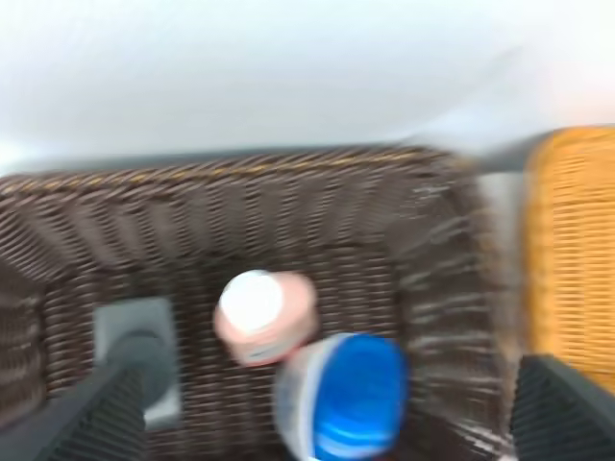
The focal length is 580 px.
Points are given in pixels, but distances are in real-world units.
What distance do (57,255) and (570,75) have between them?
0.991 ft

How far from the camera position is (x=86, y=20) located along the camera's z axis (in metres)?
0.199

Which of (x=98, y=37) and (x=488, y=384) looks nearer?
(x=98, y=37)

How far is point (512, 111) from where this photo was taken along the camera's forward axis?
0.335m

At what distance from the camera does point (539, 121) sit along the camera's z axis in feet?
1.184

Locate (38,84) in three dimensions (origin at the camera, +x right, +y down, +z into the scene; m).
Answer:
(-0.110, -0.060, 0.237)

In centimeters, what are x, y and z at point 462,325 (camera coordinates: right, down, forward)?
(9.0, 5.4, 35.0)

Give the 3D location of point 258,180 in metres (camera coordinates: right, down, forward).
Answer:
(-0.030, -0.030, 0.317)

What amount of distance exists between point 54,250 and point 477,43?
25.6cm

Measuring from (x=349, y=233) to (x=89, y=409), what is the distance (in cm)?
31.7

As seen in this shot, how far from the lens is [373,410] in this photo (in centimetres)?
23.1

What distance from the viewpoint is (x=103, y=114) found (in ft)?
0.876

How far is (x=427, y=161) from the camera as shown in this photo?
336mm

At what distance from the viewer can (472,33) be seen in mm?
238

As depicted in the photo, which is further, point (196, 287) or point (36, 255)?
point (196, 287)

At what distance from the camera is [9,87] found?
0.235 m

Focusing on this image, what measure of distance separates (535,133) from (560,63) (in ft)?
0.357

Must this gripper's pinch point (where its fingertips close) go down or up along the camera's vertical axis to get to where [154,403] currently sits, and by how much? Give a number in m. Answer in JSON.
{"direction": "down", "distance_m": 0.052}

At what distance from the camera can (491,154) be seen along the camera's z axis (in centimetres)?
41.0

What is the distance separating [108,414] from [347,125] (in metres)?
0.233

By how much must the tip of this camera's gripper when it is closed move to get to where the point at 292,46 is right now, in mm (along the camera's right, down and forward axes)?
(-11, -103, 104)

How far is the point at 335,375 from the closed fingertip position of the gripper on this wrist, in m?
0.116

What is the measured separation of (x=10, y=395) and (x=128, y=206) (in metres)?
0.130

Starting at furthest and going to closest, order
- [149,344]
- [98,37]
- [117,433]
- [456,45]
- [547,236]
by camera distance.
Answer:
[547,236] → [149,344] → [456,45] → [98,37] → [117,433]

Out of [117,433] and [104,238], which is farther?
[104,238]

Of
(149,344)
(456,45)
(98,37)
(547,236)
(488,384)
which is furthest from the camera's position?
(547,236)

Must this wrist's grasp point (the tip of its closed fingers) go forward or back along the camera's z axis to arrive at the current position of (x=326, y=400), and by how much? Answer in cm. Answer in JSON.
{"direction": "forward", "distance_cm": 11.2}
